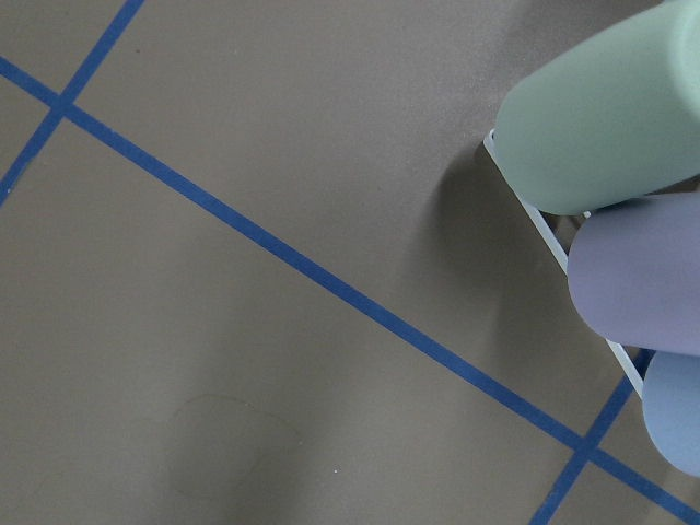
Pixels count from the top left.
How far away from the viewer does point [106, 417] sit?
Answer: 0.318 m
distance from camera to point [362, 61]?
Answer: 0.324 m
Measure the straight-line distance from point [362, 61] to point [120, 147].
Answer: 0.164 m
